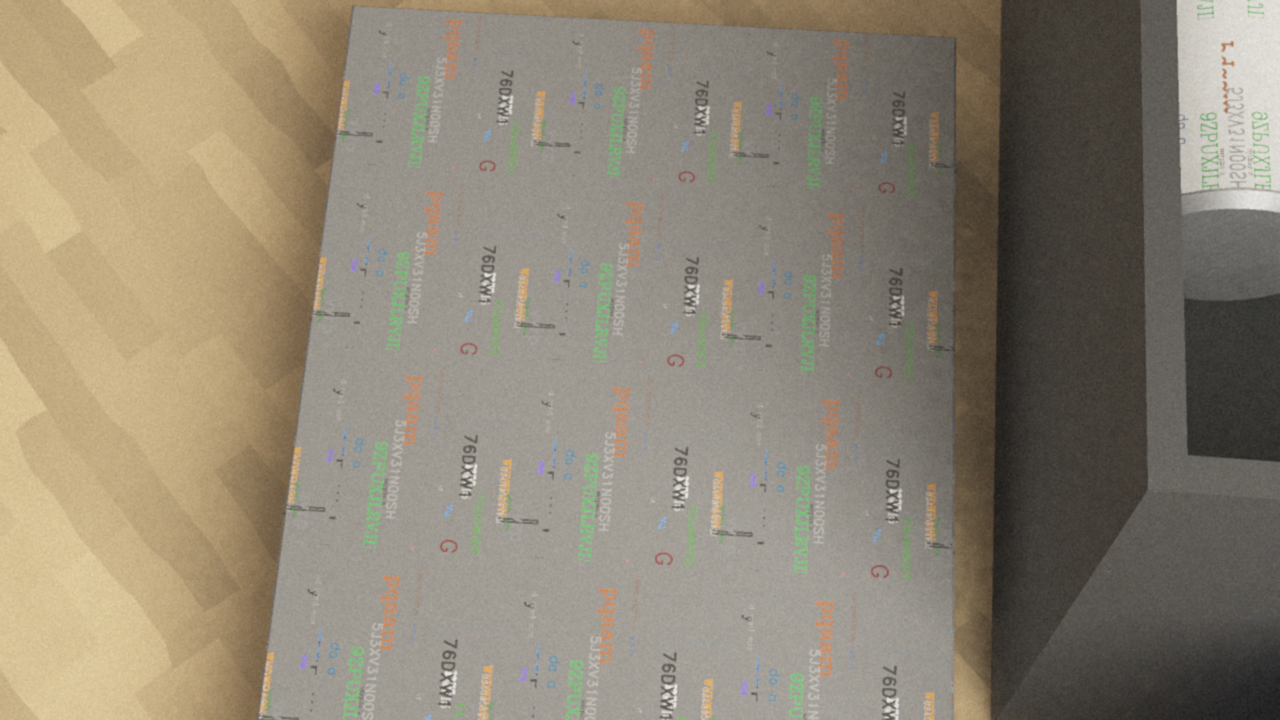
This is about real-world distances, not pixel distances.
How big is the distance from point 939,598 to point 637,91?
189mm

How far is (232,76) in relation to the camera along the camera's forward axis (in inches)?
29.21

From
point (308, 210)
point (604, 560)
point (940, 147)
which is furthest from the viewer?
point (308, 210)

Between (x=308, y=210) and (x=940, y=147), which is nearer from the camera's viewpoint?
(x=940, y=147)

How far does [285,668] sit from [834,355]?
7.33 inches

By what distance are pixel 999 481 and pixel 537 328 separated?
155 millimetres

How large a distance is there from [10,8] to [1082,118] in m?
0.394

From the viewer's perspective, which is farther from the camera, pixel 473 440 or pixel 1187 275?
pixel 1187 275

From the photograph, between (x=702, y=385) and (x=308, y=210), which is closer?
(x=702, y=385)

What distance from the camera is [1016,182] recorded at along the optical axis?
0.681 meters

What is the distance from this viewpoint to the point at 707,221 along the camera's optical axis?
0.657 m

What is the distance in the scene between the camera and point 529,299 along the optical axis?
2.120ft

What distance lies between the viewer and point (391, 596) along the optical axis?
61.0 cm

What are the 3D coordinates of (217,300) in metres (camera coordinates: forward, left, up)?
(0.708, 0.141, 0.020)

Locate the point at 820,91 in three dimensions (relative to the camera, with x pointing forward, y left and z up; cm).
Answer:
(67.5, -5.7, 8.5)

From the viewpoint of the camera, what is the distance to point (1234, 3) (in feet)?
2.178

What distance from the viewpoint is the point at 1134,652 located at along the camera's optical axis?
56.2 cm

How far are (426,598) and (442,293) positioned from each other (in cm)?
9.7

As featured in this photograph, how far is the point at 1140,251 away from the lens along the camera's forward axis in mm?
475

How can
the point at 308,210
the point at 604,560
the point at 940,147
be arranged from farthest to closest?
the point at 308,210 > the point at 940,147 > the point at 604,560

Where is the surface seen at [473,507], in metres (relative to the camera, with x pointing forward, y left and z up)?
(0.620, 0.049, -0.043)

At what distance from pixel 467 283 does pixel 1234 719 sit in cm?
26.2

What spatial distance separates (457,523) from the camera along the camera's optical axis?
61.8 cm
